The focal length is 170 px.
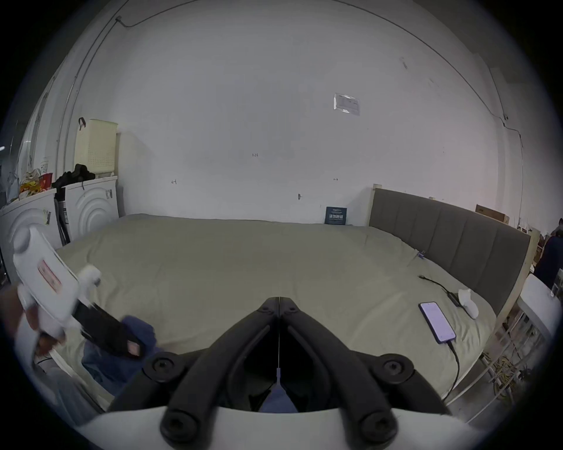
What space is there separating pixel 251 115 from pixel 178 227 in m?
0.91

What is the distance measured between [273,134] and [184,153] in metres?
0.68

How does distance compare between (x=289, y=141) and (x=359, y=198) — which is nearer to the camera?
(x=289, y=141)

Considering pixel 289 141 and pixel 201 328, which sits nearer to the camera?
pixel 201 328

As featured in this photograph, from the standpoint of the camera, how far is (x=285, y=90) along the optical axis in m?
0.97

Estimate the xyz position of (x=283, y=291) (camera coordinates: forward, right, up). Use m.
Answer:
(0.447, 0.007, -0.188)

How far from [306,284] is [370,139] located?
1251 millimetres

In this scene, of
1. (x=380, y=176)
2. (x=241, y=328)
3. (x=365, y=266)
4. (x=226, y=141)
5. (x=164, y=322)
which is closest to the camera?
(x=241, y=328)

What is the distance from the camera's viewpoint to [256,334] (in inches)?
2.64

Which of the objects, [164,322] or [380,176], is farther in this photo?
[380,176]

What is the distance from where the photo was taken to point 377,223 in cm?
108.6

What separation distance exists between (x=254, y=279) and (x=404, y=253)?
693mm

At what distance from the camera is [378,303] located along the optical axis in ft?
1.29

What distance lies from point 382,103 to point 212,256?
1.69 metres

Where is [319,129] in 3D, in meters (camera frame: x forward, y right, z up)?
(1.077, 0.276, 0.703)

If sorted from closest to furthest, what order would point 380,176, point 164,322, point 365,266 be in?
1. point 164,322
2. point 365,266
3. point 380,176

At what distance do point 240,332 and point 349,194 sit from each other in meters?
1.31

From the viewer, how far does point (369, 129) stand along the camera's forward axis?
3.567ft

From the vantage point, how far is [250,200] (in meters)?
1.19

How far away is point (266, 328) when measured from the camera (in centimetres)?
7.4

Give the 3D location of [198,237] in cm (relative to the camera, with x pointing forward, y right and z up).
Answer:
(76.3, -41.4, -5.9)

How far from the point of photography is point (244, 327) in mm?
71

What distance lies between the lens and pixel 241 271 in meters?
0.52
